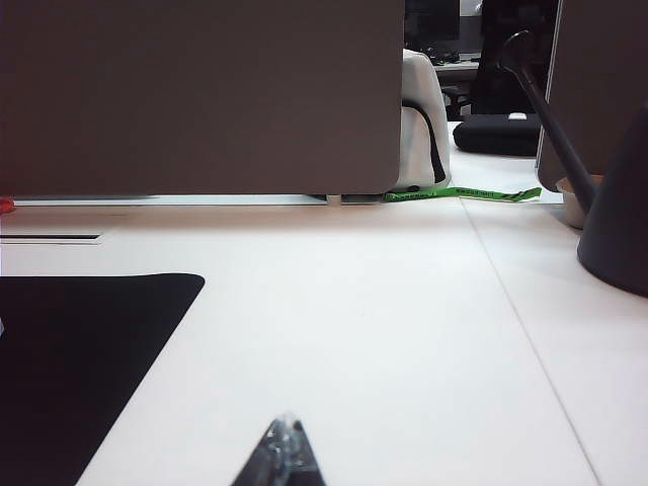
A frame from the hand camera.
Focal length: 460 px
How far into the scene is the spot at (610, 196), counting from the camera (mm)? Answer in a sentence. In camera coordinates, the spot at (610, 196) has a depth of 484 millimetres.
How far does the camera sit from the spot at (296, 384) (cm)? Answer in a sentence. The estimated depth of the spot at (296, 384) from the camera is 36.0 centimetres.
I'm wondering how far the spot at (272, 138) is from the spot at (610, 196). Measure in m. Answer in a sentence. The straight-line distance between the spot at (610, 196) and the spot at (272, 138) is 0.441 metres.
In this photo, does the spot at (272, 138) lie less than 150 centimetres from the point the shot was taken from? Yep.
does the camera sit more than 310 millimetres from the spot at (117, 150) Yep.
